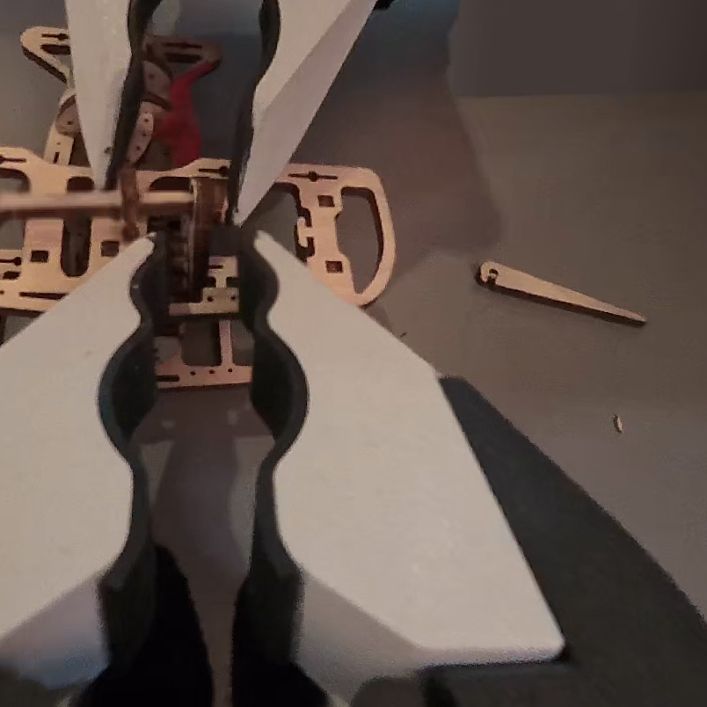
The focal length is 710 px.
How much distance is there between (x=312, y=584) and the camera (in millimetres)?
71

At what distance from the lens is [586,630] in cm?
7.3

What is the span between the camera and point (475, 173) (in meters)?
0.256

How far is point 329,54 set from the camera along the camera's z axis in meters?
0.148

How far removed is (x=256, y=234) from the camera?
0.426 ft

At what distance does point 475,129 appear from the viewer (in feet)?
0.878

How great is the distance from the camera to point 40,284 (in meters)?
0.136

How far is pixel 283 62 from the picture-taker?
14.2 cm
